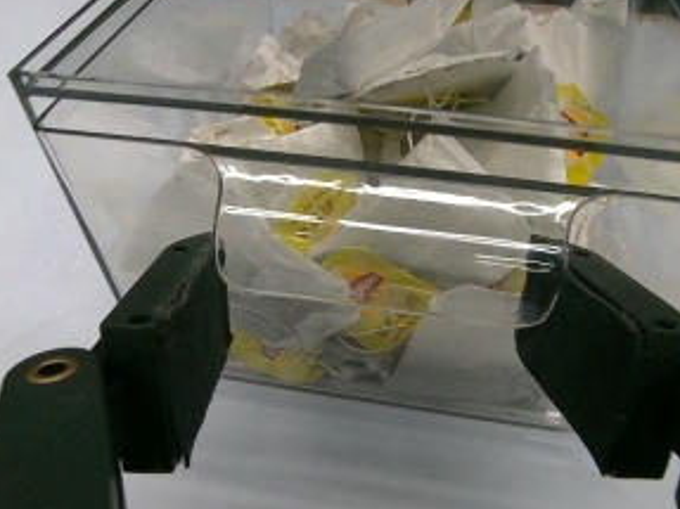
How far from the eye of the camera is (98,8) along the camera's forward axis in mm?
121

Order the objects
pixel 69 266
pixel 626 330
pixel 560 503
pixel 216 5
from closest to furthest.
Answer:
1. pixel 626 330
2. pixel 560 503
3. pixel 216 5
4. pixel 69 266

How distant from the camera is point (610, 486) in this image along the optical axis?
159mm

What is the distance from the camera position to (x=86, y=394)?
0.06 meters

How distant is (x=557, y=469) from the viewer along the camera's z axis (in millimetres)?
162

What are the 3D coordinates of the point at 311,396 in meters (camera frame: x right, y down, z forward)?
(-0.010, 0.049, 0.177)

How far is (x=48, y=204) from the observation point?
0.23 m

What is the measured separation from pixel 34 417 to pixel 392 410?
132mm

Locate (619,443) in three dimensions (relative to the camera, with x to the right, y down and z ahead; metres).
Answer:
(0.040, 0.027, 0.074)

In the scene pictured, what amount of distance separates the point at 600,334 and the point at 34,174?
0.26m

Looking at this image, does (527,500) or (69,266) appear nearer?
(527,500)

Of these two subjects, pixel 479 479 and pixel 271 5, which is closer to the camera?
pixel 479 479

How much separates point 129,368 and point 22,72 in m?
0.07

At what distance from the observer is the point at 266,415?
0.17 m

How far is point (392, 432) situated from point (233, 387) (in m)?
0.06

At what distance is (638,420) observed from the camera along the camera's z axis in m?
0.07

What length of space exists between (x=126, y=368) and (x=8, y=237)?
0.632 ft

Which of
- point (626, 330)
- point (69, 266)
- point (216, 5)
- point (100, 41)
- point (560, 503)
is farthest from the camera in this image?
point (69, 266)

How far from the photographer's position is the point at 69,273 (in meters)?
0.21

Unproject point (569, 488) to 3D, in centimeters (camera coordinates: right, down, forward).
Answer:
(7.1, 7.2, 15.9)

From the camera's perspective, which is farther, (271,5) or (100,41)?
(271,5)

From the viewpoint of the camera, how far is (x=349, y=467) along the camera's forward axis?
161 mm
